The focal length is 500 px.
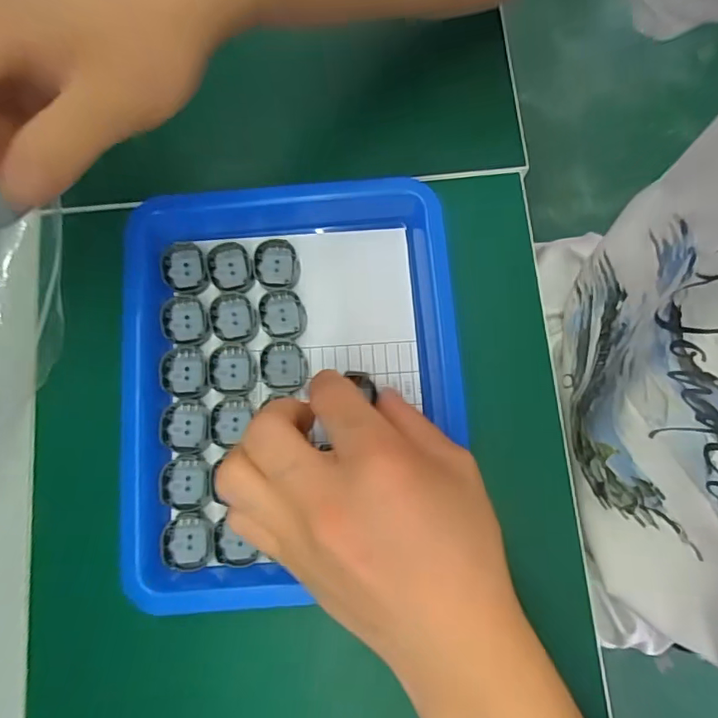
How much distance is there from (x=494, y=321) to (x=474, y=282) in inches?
1.08

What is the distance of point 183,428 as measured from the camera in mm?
271

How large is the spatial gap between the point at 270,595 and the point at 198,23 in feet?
0.84

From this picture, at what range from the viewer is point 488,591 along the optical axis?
0.589ft

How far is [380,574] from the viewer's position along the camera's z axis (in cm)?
17.4

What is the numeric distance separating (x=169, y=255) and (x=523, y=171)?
0.715 feet

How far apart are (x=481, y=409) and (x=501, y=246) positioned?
105mm

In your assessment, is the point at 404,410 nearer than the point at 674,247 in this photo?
Yes

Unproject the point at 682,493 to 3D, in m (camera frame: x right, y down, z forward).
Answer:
(0.171, 0.071, 0.266)

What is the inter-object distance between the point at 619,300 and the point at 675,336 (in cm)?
8.3

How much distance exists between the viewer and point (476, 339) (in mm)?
312

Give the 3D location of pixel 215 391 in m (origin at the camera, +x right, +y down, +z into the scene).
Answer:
(-0.077, 0.018, 0.271)

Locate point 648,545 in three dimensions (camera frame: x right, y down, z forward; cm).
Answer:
(16.5, 10.7, 28.8)

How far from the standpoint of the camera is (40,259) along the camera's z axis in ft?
0.93

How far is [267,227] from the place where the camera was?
0.980 feet

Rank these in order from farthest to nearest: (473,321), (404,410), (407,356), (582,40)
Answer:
(582,40) → (473,321) → (407,356) → (404,410)

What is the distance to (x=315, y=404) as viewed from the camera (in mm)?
204

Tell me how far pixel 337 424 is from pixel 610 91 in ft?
3.76

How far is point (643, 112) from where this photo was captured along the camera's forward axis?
1.05m

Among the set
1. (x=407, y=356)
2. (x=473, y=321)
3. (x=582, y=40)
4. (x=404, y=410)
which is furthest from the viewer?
(x=582, y=40)

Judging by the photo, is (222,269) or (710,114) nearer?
(222,269)

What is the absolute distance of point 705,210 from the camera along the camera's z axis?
0.27m

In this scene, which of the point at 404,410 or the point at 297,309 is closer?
the point at 404,410
